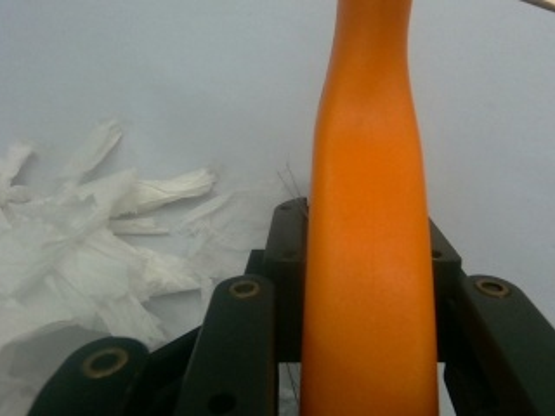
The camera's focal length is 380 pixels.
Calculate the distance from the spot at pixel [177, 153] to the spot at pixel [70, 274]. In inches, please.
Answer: 2.9 in.
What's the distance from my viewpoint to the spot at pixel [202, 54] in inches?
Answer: 7.9 in.
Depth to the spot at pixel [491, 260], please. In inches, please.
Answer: 5.6 in.
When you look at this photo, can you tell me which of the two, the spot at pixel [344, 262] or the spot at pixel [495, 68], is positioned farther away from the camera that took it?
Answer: The spot at pixel [495, 68].
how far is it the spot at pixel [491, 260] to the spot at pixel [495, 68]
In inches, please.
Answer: 4.1 in.
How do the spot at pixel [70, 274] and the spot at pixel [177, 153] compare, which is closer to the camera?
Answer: The spot at pixel [70, 274].
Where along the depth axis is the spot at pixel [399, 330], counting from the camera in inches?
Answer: 2.5 in.
